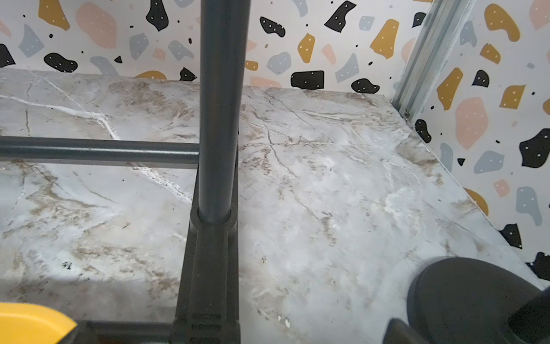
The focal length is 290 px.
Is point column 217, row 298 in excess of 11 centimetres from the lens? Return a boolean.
true
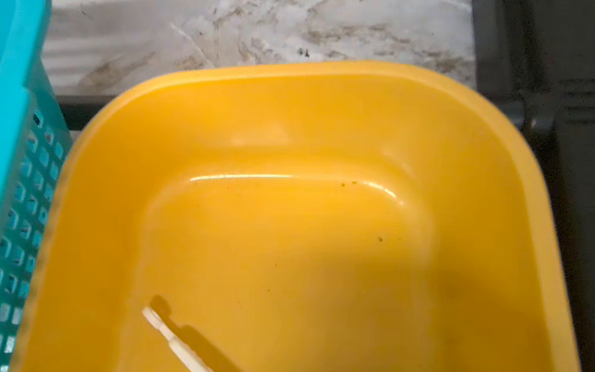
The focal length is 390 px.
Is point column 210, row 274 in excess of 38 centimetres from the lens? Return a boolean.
false
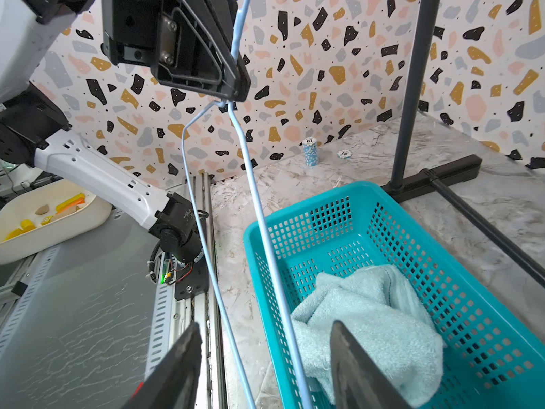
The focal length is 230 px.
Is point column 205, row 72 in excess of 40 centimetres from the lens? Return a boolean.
false
